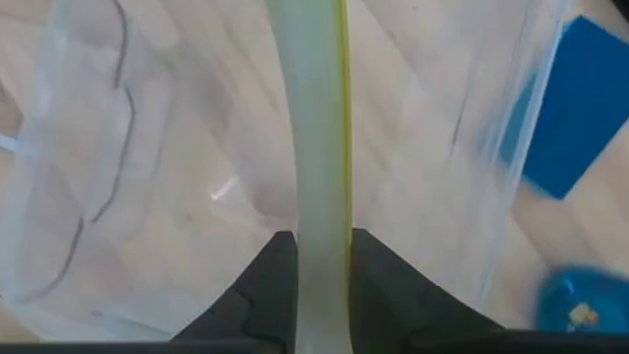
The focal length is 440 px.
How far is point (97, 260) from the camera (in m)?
0.330
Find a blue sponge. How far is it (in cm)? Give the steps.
Position in the image: (603, 78)
Opposite edges: (523, 173), (622, 41)
Size in pixels = √((622 − 523)² + (173 − 41)²) = 165 px
Physical size ≈ 10.2 cm
Distance = focal length × physical size ÷ size in pixels = 440 × 10.2 ÷ 165 = 27.2 cm
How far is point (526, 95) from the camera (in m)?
0.289
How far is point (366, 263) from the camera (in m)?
0.085
